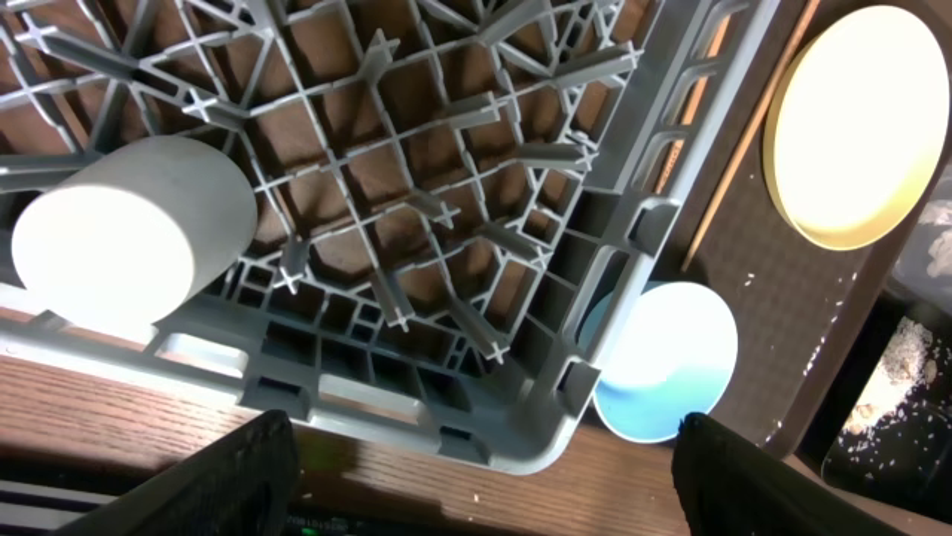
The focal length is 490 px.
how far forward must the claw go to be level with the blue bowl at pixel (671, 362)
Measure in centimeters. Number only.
23.8
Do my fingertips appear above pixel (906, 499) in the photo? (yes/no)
Yes.
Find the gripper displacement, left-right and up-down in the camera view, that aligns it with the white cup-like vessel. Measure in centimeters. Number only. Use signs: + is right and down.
(-12.5, -0.8)
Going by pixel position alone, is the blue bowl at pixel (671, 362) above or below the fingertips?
Above.
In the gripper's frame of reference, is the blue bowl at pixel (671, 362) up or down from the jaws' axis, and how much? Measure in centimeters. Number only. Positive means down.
16.1
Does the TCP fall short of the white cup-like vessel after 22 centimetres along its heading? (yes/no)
No.
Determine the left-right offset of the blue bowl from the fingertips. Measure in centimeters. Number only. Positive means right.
15.2
